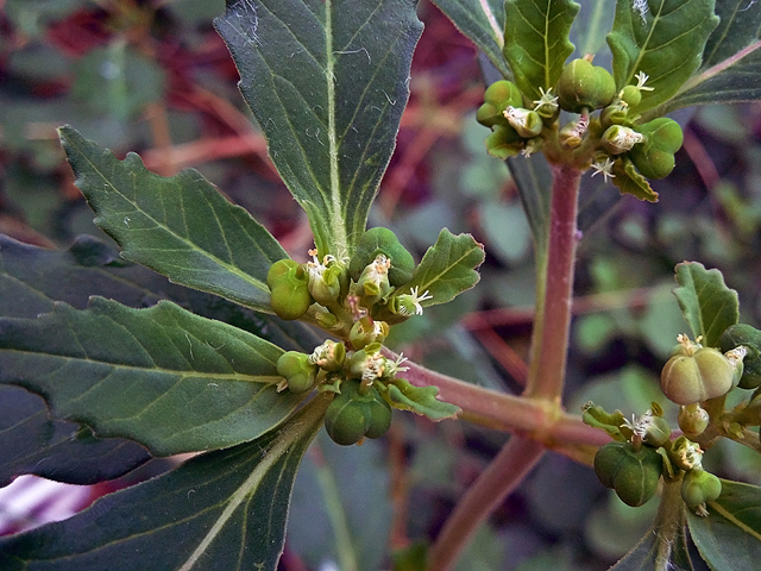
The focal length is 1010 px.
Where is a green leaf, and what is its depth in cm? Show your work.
Position in the image: (176, 223)
Endpoints: (60, 132), (269, 292)
Apparent span = sqrt((269 - 60)**2 + (292 - 132)**2) = 263 px
Actual span ~ 1.8 cm
Distance = focal length * actual span / apparent span = 1010 * 1.8 / 263 = 6.9 cm
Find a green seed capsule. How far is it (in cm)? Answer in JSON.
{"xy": [696, 375], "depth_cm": 6.3}
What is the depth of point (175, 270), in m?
0.07
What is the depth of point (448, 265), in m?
0.07
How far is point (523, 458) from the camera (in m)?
0.08
